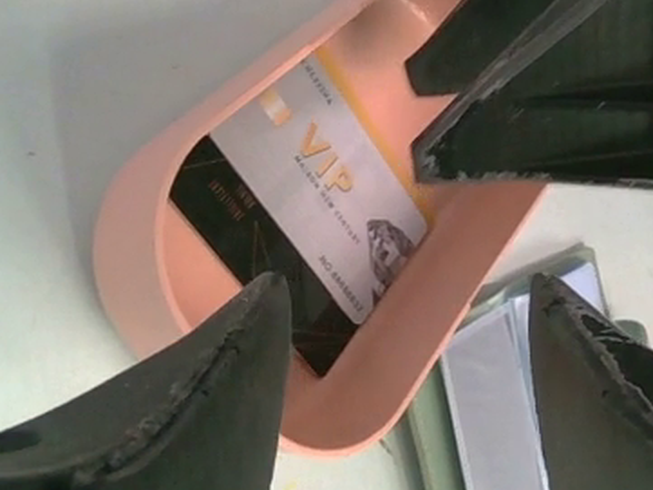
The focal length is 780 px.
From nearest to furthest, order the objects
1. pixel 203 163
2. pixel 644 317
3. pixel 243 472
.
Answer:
pixel 243 472
pixel 203 163
pixel 644 317

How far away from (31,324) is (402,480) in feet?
0.473

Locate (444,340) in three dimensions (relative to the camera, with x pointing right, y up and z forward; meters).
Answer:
(0.037, -0.030, 0.241)

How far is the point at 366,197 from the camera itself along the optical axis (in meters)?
0.276

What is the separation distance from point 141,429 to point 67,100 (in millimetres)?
159

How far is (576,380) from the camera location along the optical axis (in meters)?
0.102

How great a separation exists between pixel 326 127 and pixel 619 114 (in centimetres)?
10.5

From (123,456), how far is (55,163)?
16.0 centimetres

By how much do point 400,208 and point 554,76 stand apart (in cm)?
9.8

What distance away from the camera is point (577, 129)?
0.207 m

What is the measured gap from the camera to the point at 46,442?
0.251 feet

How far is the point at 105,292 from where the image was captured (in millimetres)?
210

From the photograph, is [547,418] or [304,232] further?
[304,232]

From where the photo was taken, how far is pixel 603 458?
88mm

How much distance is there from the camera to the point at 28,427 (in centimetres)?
8.5

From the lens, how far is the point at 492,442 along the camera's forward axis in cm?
30.2

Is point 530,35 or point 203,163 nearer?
point 530,35

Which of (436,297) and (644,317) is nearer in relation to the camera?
(436,297)

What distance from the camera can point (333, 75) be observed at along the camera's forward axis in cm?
27.8

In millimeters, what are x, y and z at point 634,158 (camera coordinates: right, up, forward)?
(86, 24, 207)

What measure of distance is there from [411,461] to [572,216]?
160mm

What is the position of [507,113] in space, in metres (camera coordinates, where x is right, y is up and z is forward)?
(0.050, 0.036, 0.207)

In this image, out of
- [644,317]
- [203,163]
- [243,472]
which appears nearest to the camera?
[243,472]
